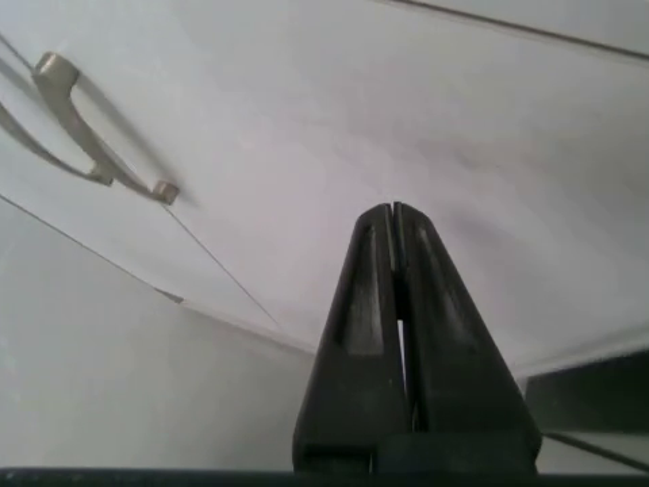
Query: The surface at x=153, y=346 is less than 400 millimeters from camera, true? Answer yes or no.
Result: No
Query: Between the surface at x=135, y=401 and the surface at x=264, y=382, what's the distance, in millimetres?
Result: 254 millimeters
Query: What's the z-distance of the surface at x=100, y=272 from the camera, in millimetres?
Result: 994 millimeters
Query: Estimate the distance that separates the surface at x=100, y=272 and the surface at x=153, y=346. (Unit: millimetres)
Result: 214 millimeters
